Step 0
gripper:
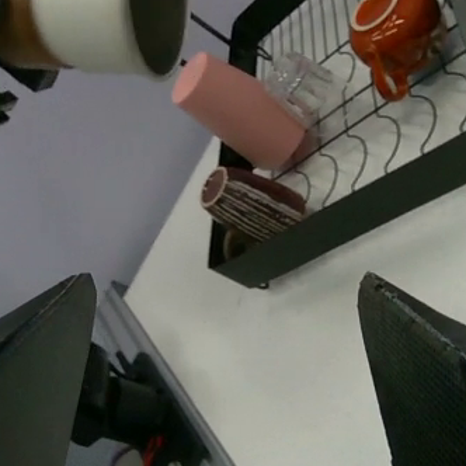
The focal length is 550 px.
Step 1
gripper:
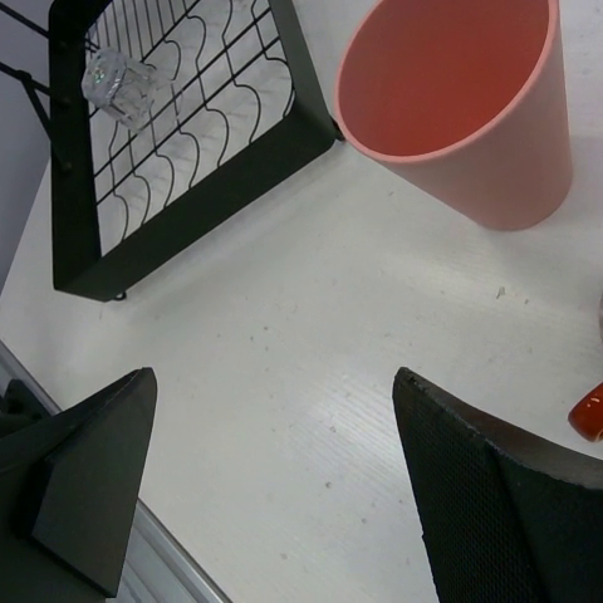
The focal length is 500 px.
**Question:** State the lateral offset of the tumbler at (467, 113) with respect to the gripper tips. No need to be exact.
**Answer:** Roughly 4 in right for the tumbler at (467, 113).

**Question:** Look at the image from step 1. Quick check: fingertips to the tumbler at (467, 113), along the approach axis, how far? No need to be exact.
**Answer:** 7 in from the fingertips.

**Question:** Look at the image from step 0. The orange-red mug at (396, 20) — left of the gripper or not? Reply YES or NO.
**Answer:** NO

